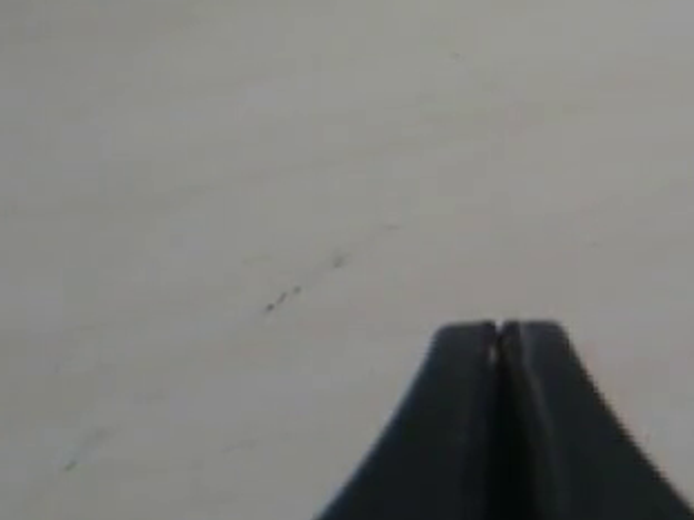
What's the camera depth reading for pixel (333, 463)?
337 mm
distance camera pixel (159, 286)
410 mm
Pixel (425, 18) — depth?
508 mm
